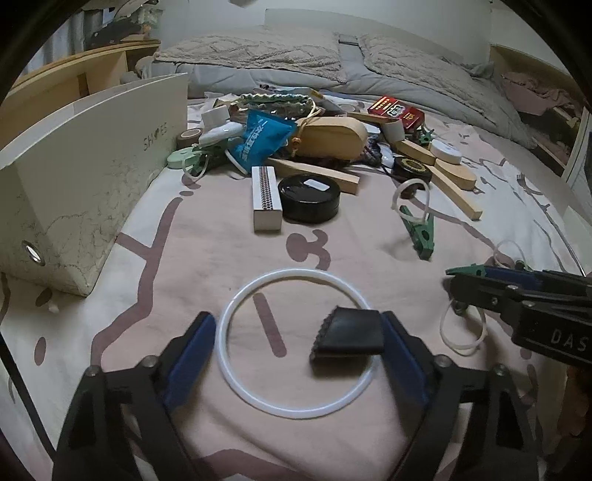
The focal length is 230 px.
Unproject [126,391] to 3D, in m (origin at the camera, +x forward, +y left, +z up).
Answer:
(0.051, 0.058, -0.048)

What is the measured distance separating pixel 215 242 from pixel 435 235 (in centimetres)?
16.9

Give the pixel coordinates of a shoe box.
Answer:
[85,167]

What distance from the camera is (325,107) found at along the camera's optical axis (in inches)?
9.97

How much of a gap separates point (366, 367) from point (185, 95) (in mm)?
380

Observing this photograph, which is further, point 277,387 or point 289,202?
point 289,202

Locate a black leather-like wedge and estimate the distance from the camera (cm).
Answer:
[350,335], 8.8 cm

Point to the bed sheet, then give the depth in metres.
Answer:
(207, 252), 0.143 metres

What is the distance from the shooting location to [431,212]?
182 mm

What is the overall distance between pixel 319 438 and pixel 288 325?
0.059m

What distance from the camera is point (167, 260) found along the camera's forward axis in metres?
0.137

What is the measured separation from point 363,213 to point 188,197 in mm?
150

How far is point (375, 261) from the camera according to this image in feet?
0.463

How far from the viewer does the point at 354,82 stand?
24.03 inches

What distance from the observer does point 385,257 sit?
5.63 inches

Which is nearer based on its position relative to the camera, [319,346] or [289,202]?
[319,346]

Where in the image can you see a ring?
[296, 348]

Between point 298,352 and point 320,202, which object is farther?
point 320,202

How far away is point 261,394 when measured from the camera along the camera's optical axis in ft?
0.289

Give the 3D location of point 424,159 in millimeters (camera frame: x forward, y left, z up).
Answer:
(263, -184, 132)

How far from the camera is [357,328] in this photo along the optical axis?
0.090 meters
